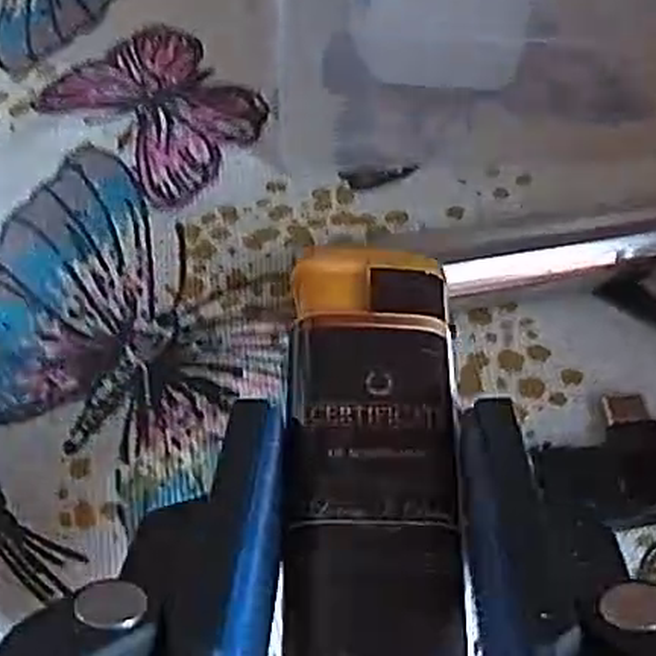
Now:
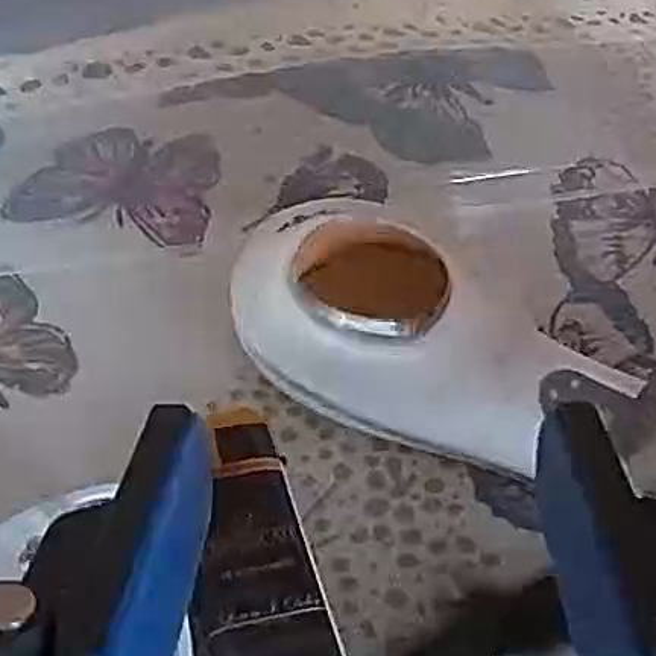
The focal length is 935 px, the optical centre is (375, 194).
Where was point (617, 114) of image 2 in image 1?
out of view
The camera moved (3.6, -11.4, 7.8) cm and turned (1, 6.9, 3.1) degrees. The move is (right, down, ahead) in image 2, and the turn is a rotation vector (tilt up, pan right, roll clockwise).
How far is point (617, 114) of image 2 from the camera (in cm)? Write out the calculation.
Same point in image 1: out of view, so can't triangulate
Estimated depth: about 29.0 cm
